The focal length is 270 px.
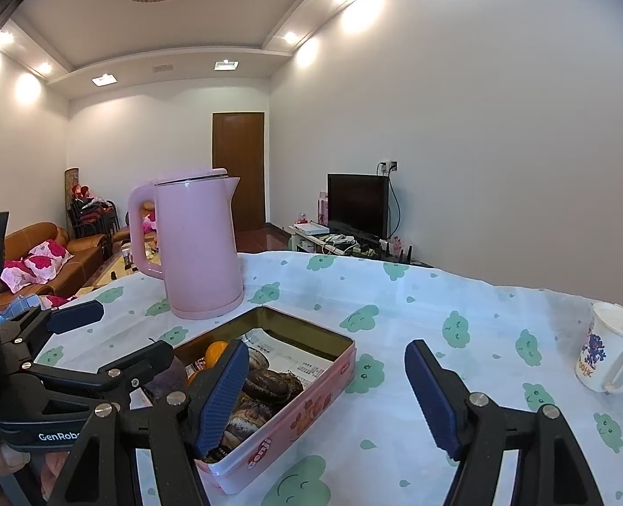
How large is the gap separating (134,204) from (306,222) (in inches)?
91.24

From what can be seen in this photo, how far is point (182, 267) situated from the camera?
383mm

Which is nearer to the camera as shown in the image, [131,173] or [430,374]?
[430,374]

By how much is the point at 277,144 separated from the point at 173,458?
165.37 inches

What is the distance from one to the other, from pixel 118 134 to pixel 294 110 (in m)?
2.782

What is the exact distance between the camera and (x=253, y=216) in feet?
14.660

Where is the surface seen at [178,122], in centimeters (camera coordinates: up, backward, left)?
(209.2, -358.9, 211.2)

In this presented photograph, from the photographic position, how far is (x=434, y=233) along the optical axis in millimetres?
1537

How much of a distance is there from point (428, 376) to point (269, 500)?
165mm

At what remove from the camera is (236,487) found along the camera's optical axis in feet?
0.457

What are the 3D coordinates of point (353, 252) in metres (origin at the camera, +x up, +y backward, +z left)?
(0.007, -1.801, -0.280)

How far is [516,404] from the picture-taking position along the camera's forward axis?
196mm

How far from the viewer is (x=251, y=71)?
362.3 centimetres

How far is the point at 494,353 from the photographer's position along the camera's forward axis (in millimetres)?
288

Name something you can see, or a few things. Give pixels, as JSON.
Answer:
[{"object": "printed mug", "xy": [607, 352]}]

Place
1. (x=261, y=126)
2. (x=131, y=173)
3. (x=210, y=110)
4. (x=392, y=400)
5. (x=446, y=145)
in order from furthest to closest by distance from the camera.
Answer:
(x=261, y=126)
(x=210, y=110)
(x=131, y=173)
(x=446, y=145)
(x=392, y=400)

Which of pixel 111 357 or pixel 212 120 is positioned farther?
pixel 212 120

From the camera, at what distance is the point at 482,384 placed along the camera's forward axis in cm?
23.8
